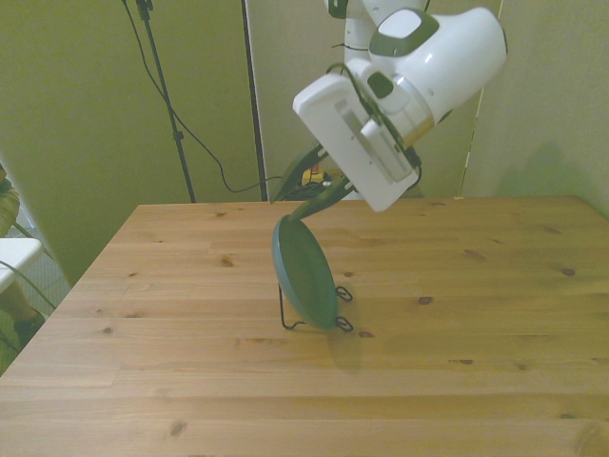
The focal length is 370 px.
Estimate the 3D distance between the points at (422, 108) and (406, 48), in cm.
8.4
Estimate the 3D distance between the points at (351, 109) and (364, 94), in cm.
2.4
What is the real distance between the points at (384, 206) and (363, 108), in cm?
14.8
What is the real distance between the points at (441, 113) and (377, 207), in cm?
14.6
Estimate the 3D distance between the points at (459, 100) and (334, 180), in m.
0.182
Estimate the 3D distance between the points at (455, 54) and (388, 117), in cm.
10.1
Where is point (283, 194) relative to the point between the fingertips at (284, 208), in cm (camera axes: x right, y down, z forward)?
-0.1, -1.8, -2.4
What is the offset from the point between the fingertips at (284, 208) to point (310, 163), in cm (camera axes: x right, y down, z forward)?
3.5, -5.7, -3.7
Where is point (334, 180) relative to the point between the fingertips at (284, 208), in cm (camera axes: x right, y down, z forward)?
6.8, -3.9, -0.4
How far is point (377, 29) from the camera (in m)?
0.506
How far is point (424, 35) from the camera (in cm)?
45.6
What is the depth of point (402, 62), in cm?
47.0
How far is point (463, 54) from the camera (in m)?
0.426
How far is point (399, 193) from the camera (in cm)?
52.4
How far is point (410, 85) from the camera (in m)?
0.441
